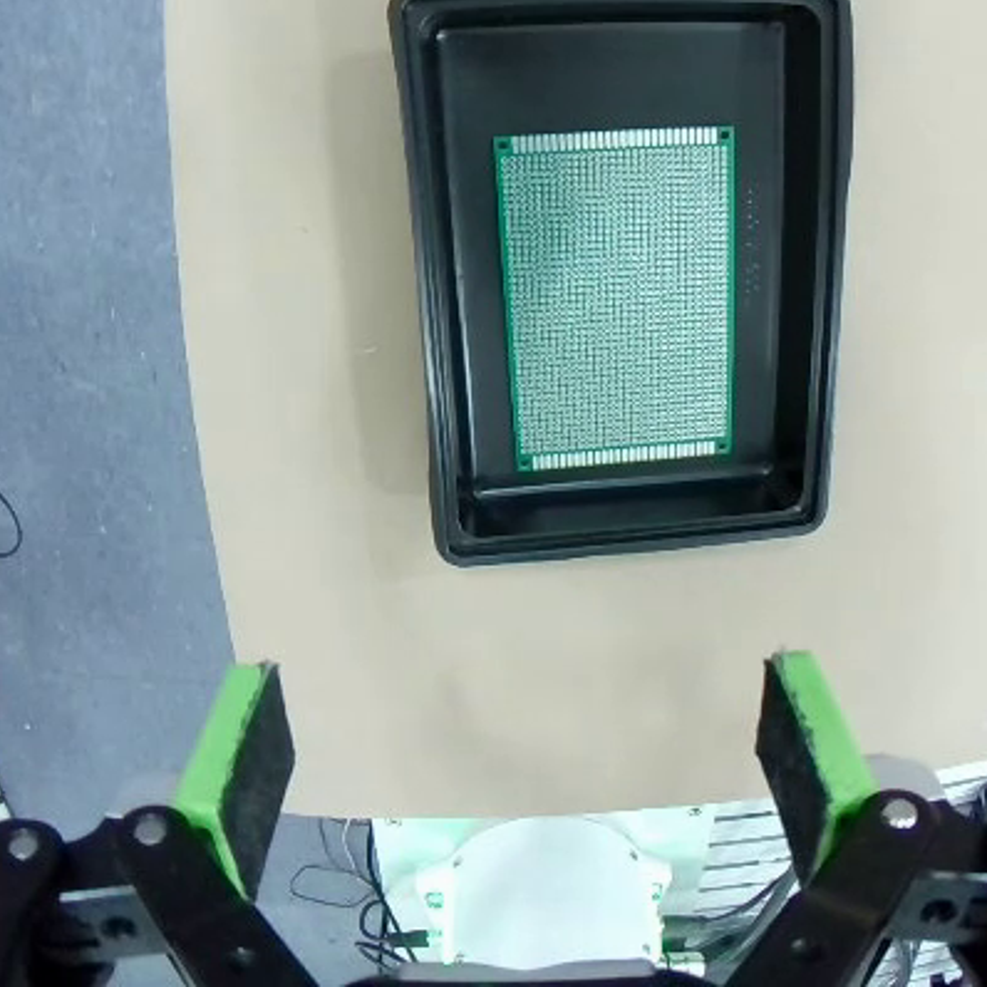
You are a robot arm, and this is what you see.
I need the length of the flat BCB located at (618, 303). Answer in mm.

about 118 mm

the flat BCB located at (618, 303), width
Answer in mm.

about 78 mm

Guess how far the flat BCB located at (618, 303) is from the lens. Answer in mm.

about 301 mm

